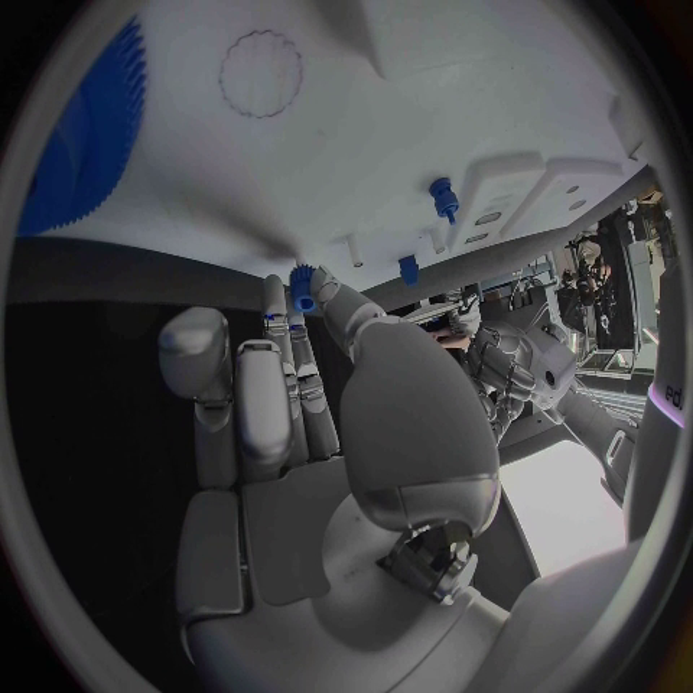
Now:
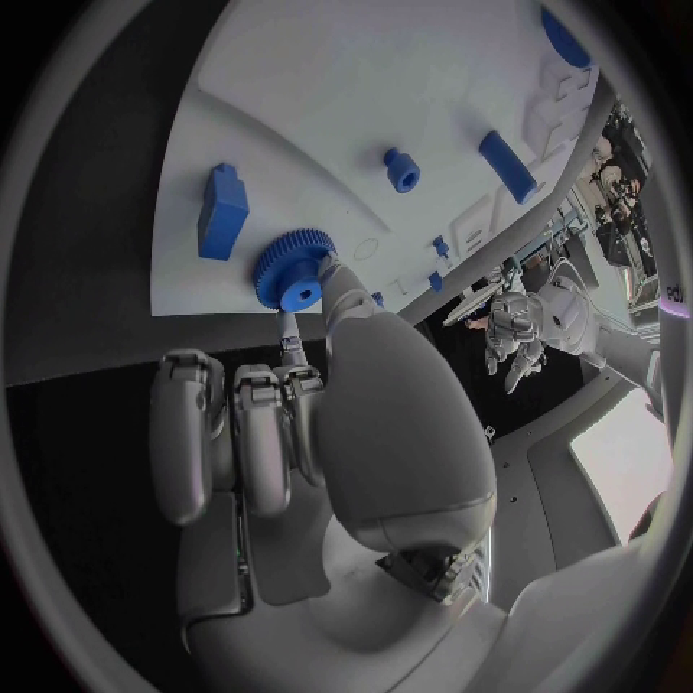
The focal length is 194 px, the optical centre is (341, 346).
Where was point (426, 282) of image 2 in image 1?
[395, 267]
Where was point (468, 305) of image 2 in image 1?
[422, 315]
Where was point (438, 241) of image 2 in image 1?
[443, 185]
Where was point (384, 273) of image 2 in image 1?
[323, 204]
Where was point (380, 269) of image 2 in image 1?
[312, 182]
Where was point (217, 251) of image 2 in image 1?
moved
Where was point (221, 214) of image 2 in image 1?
moved
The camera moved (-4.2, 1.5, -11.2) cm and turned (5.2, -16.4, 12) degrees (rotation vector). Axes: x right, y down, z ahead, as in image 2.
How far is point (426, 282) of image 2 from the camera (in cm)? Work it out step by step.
Same point in image 1: (395, 267)
Lens distortion: too large to triangulate
Depth ≈ 30.8 cm
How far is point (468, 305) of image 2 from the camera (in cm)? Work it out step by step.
Same point in image 1: (422, 315)
Lens distortion: too large to triangulate
Depth ≈ 138.7 cm
